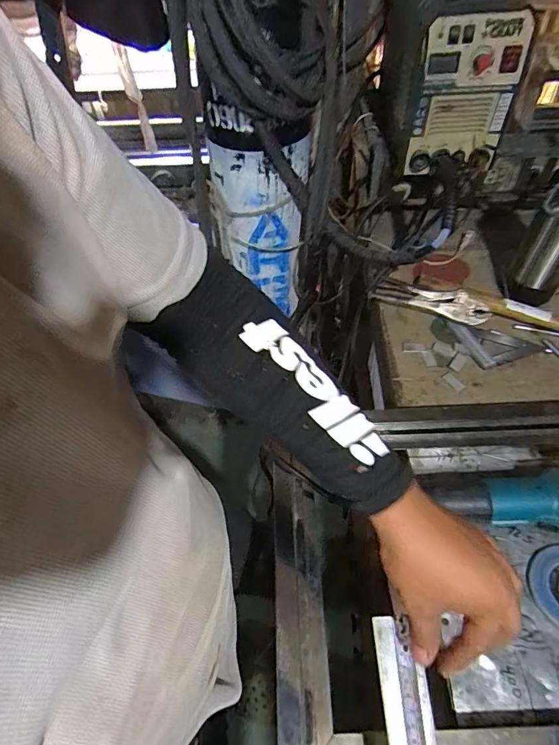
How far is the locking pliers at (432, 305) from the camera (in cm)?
81.5
